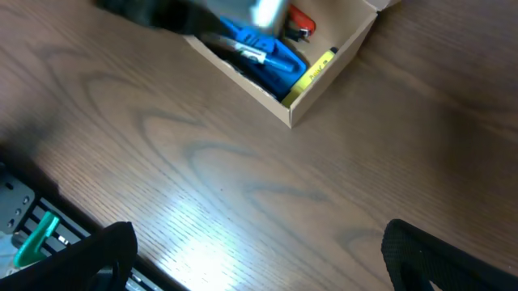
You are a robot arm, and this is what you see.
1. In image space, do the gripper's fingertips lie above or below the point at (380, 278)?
In the image, the gripper's fingertips are above the point at (380, 278).
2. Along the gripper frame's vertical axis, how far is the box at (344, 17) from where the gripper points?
For the arm to point straight at the box at (344, 17), its up/down shift in the gripper's frame is 8.0 cm up.
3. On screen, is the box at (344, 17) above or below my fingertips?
The box at (344, 17) appears above the fingertips in the frame.
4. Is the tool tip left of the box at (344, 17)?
yep
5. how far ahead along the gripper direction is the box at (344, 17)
The remaining forward travel before the fingers are even with the box at (344, 17) is 27.7 cm.
